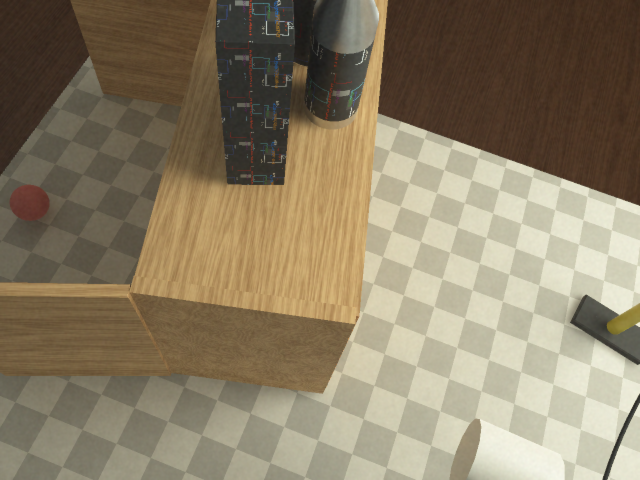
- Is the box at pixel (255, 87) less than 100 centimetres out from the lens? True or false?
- True.
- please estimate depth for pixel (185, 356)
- 77.9 centimetres.
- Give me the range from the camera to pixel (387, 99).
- 232.1 centimetres.
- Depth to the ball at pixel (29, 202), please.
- 91.5 centimetres.
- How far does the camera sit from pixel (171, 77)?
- 101.3 centimetres.
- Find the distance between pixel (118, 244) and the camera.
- 95.4 centimetres.
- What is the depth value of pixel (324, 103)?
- 65.3 centimetres.
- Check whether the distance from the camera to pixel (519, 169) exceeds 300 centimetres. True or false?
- False.
